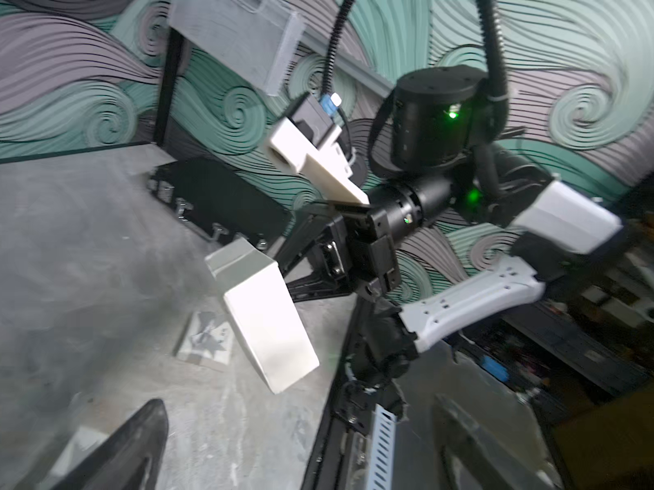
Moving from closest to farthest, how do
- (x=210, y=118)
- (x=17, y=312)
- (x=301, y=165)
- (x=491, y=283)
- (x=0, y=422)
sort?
(x=301, y=165), (x=0, y=422), (x=17, y=312), (x=491, y=283), (x=210, y=118)

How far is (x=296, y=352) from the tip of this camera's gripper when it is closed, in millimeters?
70

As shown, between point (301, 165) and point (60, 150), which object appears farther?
point (60, 150)

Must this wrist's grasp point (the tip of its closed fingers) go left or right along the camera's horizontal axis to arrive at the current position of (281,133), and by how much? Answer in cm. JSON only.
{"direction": "left", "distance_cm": 2.3}

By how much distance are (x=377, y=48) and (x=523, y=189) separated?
0.48 meters

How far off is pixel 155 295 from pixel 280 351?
363mm

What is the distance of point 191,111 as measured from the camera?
0.75 m

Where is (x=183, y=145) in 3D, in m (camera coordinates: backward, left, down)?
(-0.794, 0.436, -0.280)

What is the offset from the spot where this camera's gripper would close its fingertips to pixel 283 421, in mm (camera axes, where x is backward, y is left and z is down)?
(-297, 55, 189)

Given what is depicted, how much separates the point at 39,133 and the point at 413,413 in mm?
901

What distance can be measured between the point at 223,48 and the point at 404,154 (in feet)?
1.91

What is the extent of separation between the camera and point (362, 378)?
1.578ft

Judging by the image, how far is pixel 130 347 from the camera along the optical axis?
346mm

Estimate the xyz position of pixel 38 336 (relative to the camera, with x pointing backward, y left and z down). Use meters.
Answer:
(-0.298, 0.355, 0.105)

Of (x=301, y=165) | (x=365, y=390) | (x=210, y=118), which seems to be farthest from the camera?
(x=210, y=118)

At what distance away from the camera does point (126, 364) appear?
0.33 meters

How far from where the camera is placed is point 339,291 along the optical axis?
0.23 m

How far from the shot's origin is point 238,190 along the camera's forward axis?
2.166 ft

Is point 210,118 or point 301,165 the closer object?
point 301,165

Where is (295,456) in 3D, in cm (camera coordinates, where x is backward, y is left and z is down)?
(-36.8, 4.5, 27.1)

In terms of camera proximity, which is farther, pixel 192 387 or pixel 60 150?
pixel 60 150

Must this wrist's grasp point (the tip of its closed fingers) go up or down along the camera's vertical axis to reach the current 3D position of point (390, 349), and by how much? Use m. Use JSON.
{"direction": "down", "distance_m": 0.098}

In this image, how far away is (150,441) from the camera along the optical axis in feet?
0.25

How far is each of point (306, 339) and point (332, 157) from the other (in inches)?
5.01

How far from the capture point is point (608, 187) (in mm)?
614

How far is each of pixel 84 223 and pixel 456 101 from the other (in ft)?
1.87

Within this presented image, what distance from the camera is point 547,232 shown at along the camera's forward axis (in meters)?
0.33
